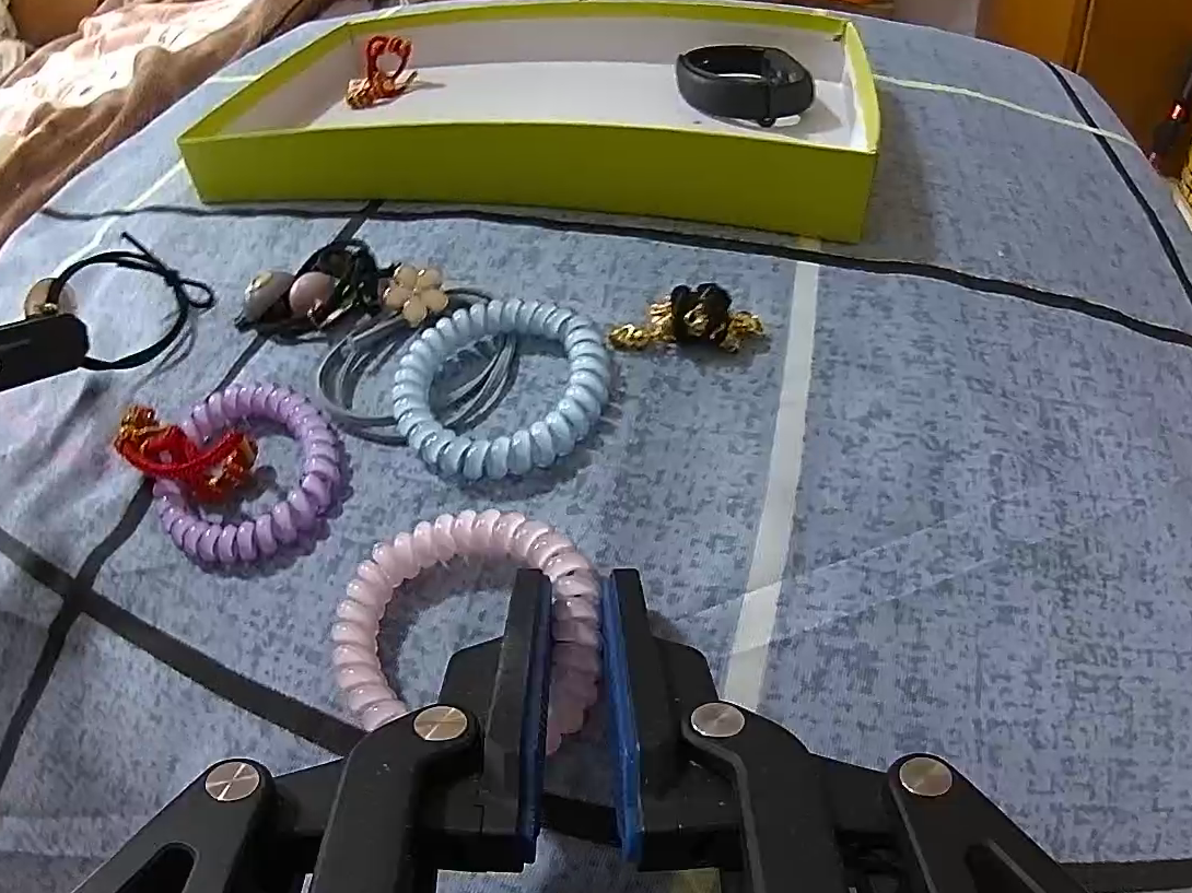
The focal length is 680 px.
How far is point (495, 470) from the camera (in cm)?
14.6
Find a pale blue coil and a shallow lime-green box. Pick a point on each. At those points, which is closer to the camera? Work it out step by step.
Pale blue coil: pixel (455, 455), depth ≈ 14.7 cm
Shallow lime-green box: pixel (534, 100), depth ≈ 27.9 cm
Depths: 14.7 < 27.9
Closer: pale blue coil
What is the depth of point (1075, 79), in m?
0.28
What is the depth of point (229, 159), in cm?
23.4
